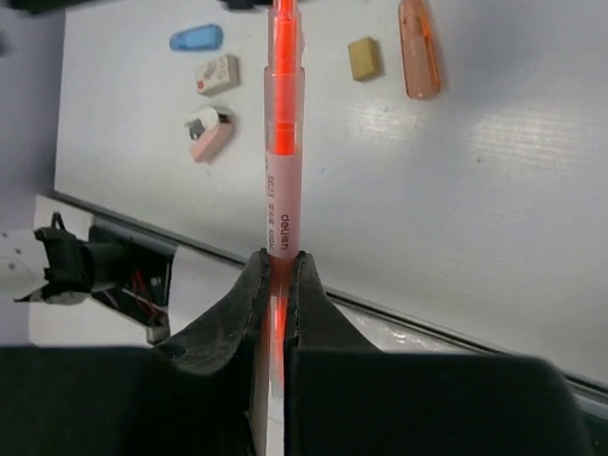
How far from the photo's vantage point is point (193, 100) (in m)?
0.56

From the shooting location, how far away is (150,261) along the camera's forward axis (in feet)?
2.04

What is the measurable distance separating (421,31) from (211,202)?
301 millimetres

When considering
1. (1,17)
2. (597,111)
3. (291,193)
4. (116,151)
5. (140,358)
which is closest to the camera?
(140,358)

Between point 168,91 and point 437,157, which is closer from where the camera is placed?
point 437,157

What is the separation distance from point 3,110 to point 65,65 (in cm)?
12.5

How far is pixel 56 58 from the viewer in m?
0.80

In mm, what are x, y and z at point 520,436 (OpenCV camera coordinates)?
(14, 14, 31)

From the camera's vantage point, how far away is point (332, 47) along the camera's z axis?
43.4 centimetres

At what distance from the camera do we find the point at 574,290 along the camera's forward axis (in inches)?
12.92

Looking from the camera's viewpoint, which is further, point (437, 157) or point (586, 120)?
point (437, 157)

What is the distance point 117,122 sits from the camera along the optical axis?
2.186ft

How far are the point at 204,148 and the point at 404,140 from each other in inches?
9.18

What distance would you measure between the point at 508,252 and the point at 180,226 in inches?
15.38

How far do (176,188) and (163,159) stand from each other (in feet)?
0.15

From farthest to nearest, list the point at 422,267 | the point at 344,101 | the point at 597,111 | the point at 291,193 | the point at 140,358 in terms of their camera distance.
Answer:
1. the point at 344,101
2. the point at 422,267
3. the point at 597,111
4. the point at 291,193
5. the point at 140,358

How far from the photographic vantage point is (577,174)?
1.049 feet

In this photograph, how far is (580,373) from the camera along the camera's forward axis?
331 millimetres

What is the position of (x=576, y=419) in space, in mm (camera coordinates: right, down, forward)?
(19, 13, 33)

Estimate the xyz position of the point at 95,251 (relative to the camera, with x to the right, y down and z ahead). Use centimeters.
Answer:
(-26.5, 2.9, 60.2)

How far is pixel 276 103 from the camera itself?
0.367 ft

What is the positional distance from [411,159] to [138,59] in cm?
42.7
